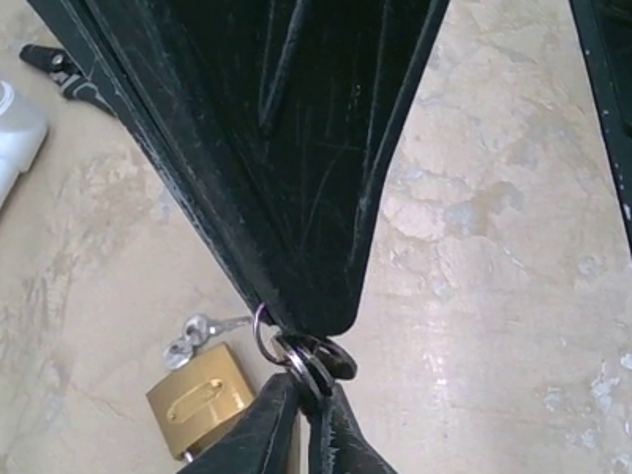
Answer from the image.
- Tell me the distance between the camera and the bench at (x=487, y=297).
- Depth: 14.7 inches.
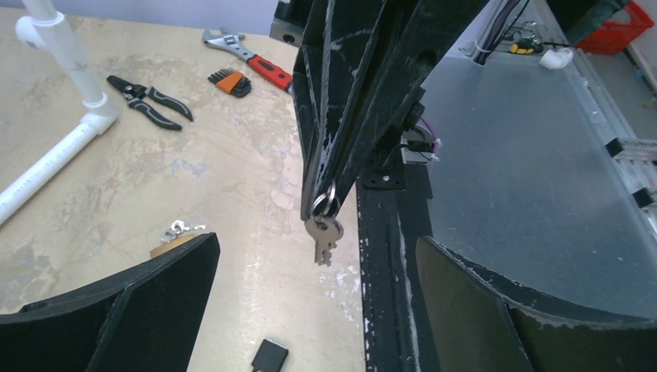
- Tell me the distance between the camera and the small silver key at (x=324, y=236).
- Depth: 5.5 inches.
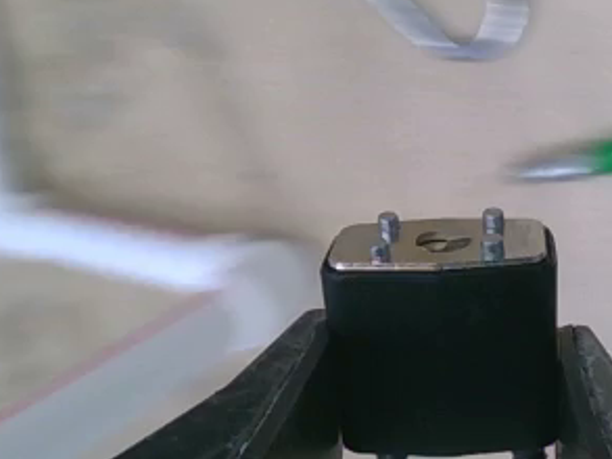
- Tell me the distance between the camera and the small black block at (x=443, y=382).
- Depth: 5.0 inches.
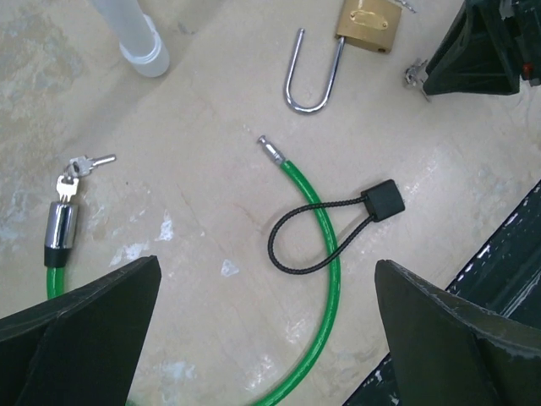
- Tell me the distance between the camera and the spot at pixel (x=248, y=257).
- Depth: 14.0 inches.
